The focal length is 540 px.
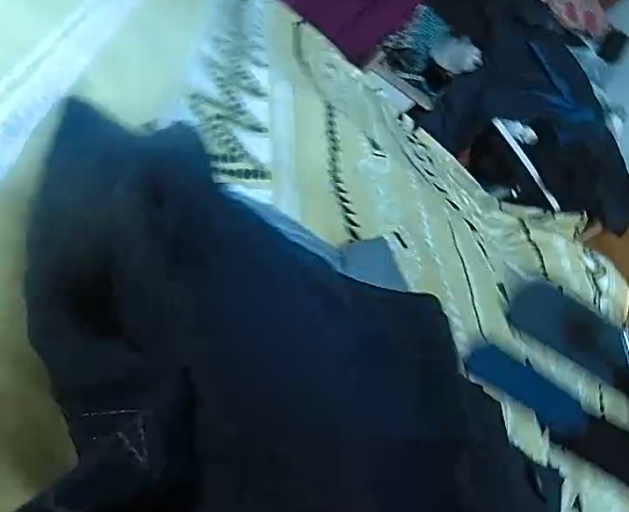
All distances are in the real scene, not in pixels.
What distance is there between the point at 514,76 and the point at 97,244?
5.760ft

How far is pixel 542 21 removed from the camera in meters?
1.72

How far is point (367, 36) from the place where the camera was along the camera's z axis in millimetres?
1577

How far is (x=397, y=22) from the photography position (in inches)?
62.53

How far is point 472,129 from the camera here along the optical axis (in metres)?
1.63

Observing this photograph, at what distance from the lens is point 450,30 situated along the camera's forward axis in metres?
1.69

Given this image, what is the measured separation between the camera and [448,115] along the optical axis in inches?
65.11

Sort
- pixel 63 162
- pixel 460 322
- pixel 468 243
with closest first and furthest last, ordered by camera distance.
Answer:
pixel 63 162 → pixel 460 322 → pixel 468 243

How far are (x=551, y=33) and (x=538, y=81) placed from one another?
26.2 centimetres

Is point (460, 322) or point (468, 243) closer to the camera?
point (460, 322)

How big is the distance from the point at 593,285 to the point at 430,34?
0.92 m

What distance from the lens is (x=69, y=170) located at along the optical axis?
0.667 ft

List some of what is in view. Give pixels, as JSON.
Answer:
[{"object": "dark navy garment", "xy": [255, 367]}]

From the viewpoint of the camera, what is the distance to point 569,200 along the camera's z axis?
1.71 metres

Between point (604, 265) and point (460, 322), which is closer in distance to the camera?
point (460, 322)

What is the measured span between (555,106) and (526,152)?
215 millimetres

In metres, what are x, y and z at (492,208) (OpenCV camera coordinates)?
(0.497, -0.139, 1.455)

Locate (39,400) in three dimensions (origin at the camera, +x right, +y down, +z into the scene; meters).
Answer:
(-0.077, 0.041, 0.137)
